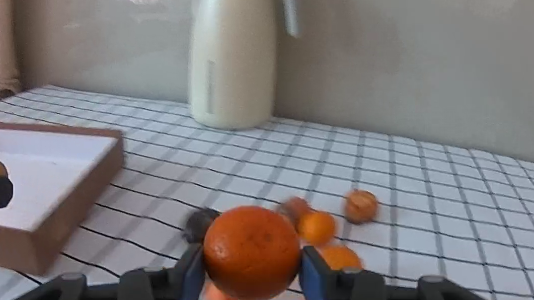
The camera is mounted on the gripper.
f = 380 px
| the shallow brown cardboard tray at (x=31, y=248) range from camera | 24.2cm |
| proximity winner the round orange at (x=252, y=250) vs the cream thermos jug at (x=232, y=53) | The round orange |
| the round orange at (x=252, y=250)_width | 3.2cm |
